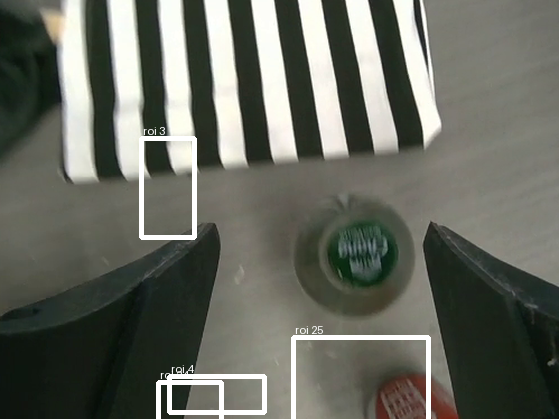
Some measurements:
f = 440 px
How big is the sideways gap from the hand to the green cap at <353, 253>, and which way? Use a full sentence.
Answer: Measured left/right from the fingertips, the green cap at <353, 253> sits 1.2 cm to the right.
